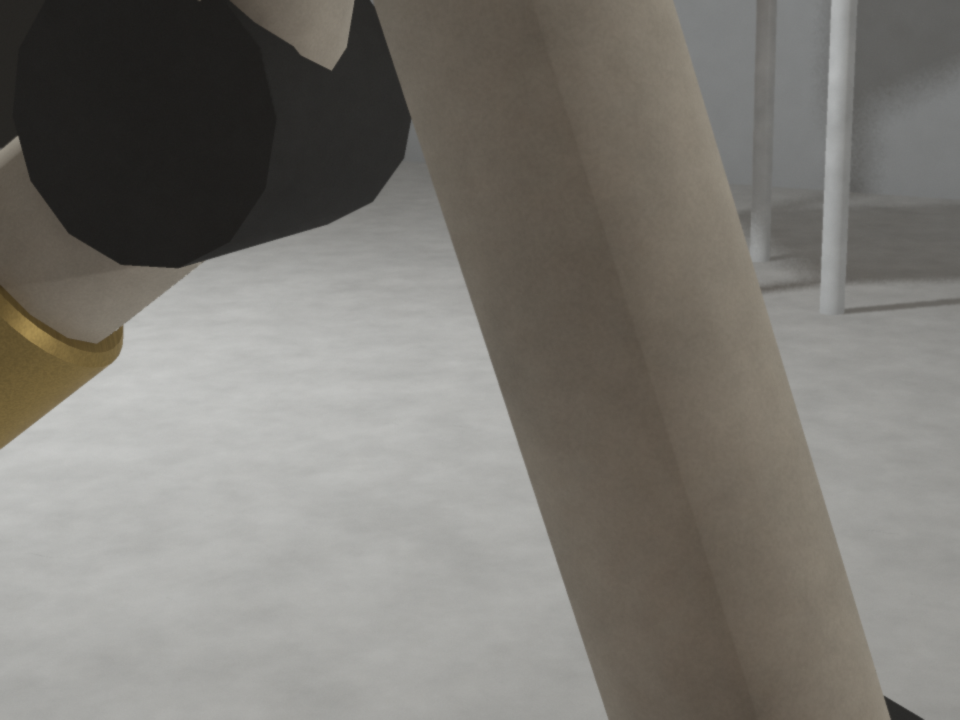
Q1. Camera-to-surface at column 344, row 37 range? (Unit: cm)
A1. 35.1 centimeters

Q2. Does the camera see the surface at column 836, row 225 from a shorter distance than the surface at column 632, row 462? True or false?
A2. False

Q3. Find the depth of the surface at column 677, row 661. (Unit: cm)
A3. 26.6 centimeters

Q4. Could you tell me how far apart the surface at column 632, row 462 and the surface at column 677, row 661 really are? (Unit: cm)
A4. 4.1 centimeters

Q5. i need the depth for the surface at column 538, row 259
(Unit: cm)
A5. 25.7 centimeters

Q6. Compute the depth of the surface at column 766, row 439 in camera coordinates. (Unit: cm)
A6. 26.6 centimeters

Q7. Find the distance between the surface at column 344, row 37 and the surface at column 836, row 225. (Unit: cm)
A7. 129.5 centimeters

Q8. Camera-to-surface at column 606, row 291 range? (Unit: cm)
A8. 25.5 centimeters

